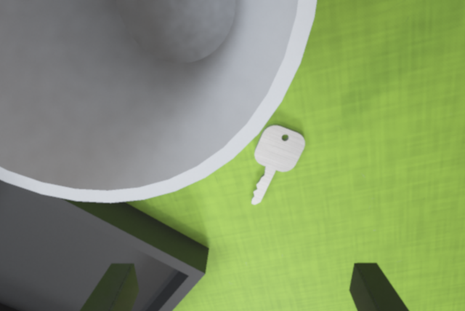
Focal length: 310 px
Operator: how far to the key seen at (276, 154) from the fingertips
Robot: About 7.9 centimeters from the key seen at (276, 154).
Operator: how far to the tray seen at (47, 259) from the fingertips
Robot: About 16.3 centimeters from the tray seen at (47, 259).
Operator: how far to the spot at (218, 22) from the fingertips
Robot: About 11.0 centimeters from the spot at (218, 22).
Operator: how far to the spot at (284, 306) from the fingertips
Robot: About 13.7 centimeters from the spot at (284, 306).
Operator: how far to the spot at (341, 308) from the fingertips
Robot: About 15.4 centimeters from the spot at (341, 308).
